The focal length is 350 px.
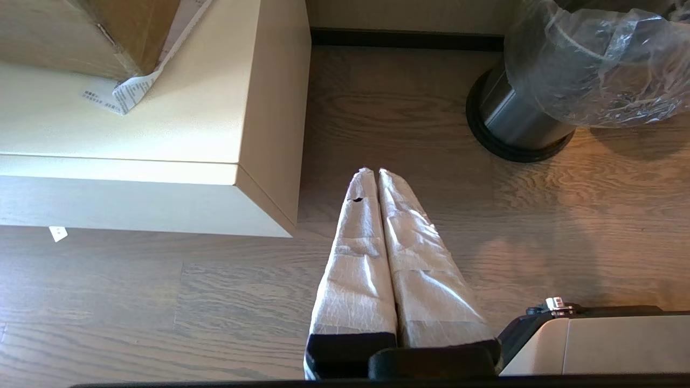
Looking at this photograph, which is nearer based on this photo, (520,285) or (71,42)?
(71,42)

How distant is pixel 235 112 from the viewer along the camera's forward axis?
0.303 m

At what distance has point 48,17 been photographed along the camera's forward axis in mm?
242

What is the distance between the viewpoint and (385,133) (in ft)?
2.507

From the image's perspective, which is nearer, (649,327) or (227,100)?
(227,100)

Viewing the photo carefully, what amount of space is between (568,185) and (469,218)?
0.224 metres

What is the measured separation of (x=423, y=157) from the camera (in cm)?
74.7

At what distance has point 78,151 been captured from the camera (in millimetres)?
305

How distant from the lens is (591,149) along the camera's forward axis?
742mm

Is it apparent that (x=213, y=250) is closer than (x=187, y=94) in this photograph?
No

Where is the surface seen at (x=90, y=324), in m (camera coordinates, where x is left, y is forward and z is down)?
(0.488, 0.662, 0.242)

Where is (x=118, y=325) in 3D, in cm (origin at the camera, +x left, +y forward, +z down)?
(43.1, 65.8, 24.2)

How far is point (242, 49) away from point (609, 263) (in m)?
0.755

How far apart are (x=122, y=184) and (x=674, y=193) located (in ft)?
3.148

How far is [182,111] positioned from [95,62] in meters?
0.077

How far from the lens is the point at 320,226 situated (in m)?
0.707

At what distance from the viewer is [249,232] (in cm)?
52.1

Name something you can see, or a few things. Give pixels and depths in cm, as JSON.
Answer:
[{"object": "bin", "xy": [517, 121], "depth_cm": 63.8}]
